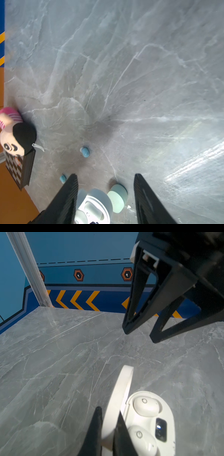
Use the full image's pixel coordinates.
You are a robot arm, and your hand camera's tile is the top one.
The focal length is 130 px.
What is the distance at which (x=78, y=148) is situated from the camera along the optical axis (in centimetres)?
33.3

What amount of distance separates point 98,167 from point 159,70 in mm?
243

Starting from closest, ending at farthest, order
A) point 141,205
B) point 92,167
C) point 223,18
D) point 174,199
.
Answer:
point 141,205, point 223,18, point 174,199, point 92,167

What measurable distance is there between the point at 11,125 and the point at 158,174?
442mm

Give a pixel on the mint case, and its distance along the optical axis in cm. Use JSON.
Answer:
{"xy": [117, 198], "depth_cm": 26.4}

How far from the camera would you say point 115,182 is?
0.961ft

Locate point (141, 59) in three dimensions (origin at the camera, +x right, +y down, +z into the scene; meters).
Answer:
(0.043, -0.074, 0.189)

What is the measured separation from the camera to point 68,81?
0.283 metres

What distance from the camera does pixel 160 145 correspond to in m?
0.212

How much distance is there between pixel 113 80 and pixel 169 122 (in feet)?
0.362

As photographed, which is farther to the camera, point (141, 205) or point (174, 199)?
point (174, 199)

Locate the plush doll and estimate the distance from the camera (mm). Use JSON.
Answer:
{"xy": [16, 133], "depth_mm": 370}

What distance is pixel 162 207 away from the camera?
2.60 inches

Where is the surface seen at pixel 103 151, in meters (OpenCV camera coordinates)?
(-0.020, 0.082, 0.285)

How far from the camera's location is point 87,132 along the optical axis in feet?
0.971

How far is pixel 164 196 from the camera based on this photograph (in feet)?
0.770

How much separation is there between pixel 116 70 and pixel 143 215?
0.184 metres

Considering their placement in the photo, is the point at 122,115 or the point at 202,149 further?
the point at 122,115

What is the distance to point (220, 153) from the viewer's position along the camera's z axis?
6.78 inches
